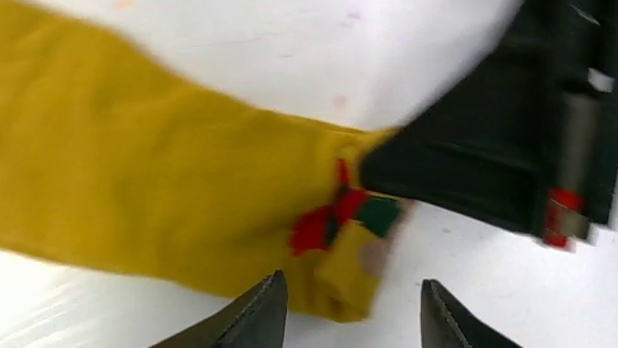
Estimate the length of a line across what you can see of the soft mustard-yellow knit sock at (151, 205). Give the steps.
Actual size: about 7.6 cm
Endpoints: (131, 273), (188, 81)
Apparent size = sqrt((188 - 131)^2 + (273 - 81)^2) = 200 px
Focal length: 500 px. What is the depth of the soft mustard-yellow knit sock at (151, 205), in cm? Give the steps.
Depth = focal length * actual size / apparent size = 500 * 7.6 / 200 = 19.0 cm
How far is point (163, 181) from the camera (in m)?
0.182
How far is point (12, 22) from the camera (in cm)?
16.4
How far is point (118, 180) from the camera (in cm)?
17.5
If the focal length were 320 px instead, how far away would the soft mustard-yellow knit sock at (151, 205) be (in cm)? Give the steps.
Depth = focal length * actual size / apparent size = 320 * 7.6 / 200 = 12.2 cm
